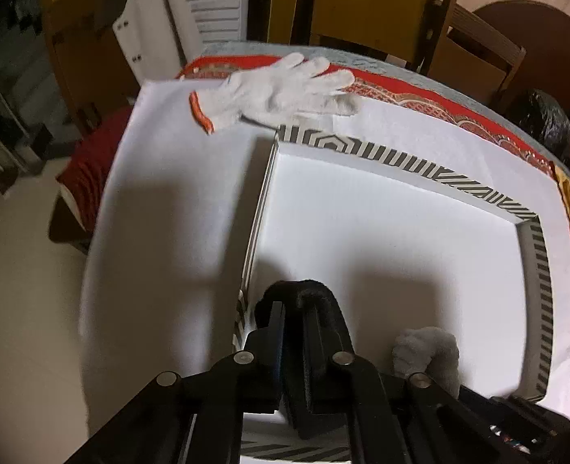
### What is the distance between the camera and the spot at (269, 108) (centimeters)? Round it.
23 centimeters.

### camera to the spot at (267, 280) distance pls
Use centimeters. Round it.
17 centimeters.

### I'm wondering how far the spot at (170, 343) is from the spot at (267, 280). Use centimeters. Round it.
8 centimeters.

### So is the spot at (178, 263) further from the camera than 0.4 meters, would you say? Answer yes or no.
No.

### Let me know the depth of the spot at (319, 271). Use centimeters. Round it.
18 centimeters.

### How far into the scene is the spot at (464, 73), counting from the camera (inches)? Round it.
21 inches.

